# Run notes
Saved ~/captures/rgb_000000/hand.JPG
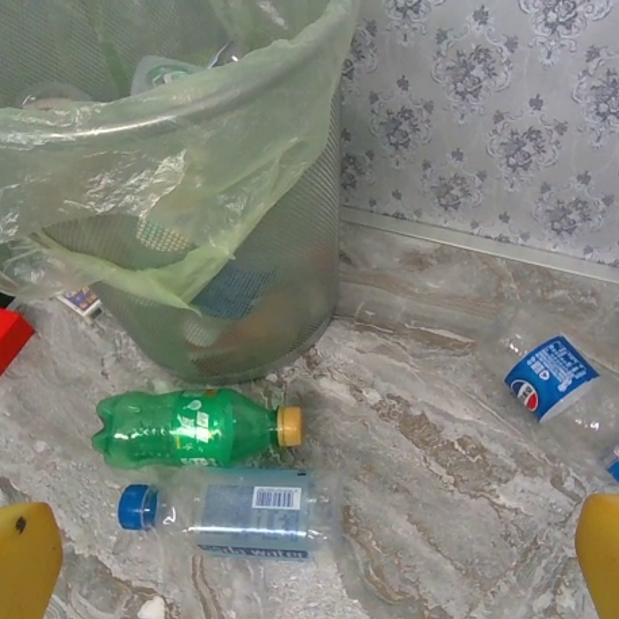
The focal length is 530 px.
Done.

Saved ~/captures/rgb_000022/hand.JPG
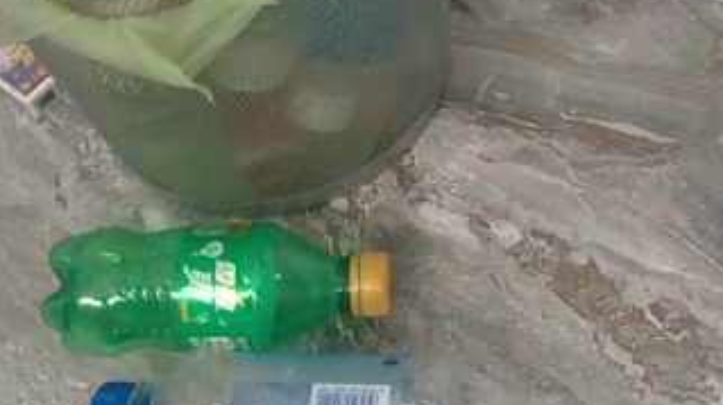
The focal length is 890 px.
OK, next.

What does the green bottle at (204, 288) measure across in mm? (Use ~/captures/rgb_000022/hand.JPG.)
A grasp on the green bottle at (204, 288) requires a jaw opening of about 53 mm.

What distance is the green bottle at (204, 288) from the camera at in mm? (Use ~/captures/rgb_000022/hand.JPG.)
From where the picture was taken, the green bottle at (204, 288) is about 395 mm away.

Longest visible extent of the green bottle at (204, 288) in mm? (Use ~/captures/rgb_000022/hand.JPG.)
The maximum extent of the green bottle at (204, 288) is roughly 155 mm.

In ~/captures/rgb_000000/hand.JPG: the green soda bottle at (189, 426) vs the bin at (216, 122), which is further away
Comparing the bin at (216, 122) and the green soda bottle at (189, 426), the more distant object is the green soda bottle.

